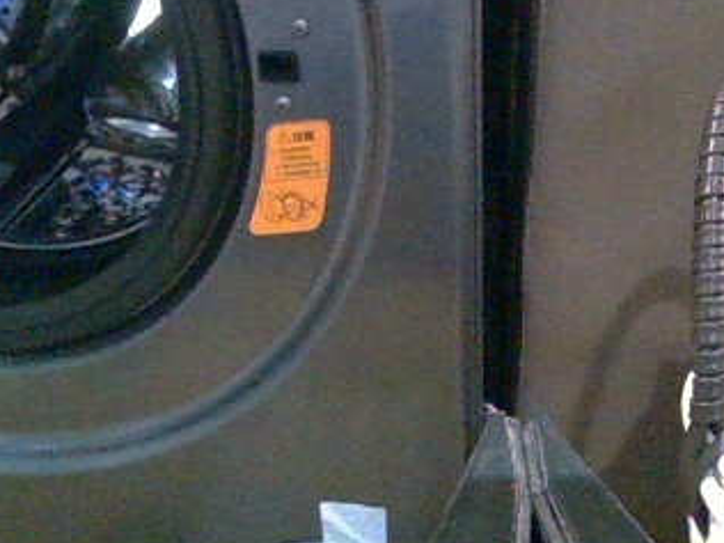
the yellow-orange sticker how wide
Answer:
32 mm.
Tell me the distance from the viewpoint to the yellow-orange sticker.
Answer:
447 mm.
distance from camera to the small white tag at column 356, row 530?
Answer:
580 mm.
